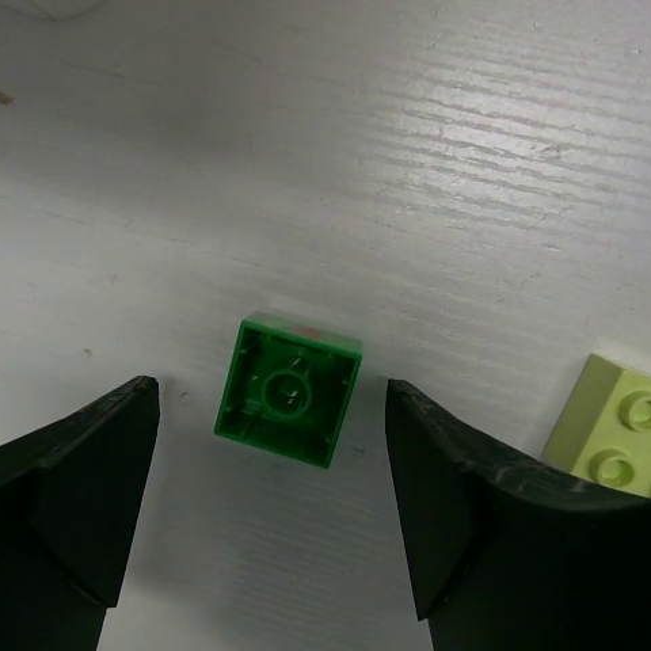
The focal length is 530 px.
If the green lego located at [293, 372] were turned to face the yellow-green lego located at [640, 434], would it be facing to the left or right in the photo?
A: left B: right
B
A curtain drawn across the picture starting from the left side would cover which first, the green lego located at [293, 372] or the yellow-green lego located at [640, 434]?
A: the green lego B: the yellow-green lego
A
